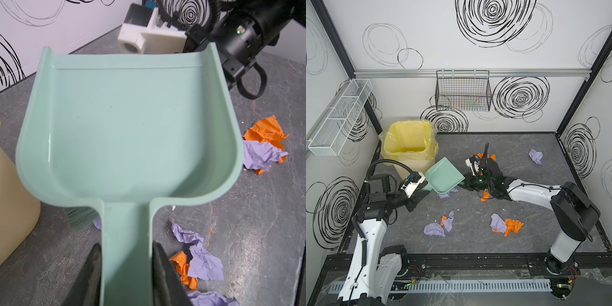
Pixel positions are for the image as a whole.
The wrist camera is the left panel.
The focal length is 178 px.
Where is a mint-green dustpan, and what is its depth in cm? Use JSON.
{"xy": [128, 126], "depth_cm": 14.0}
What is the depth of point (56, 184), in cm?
12.8
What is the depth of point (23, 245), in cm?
27.5
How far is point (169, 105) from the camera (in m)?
0.145
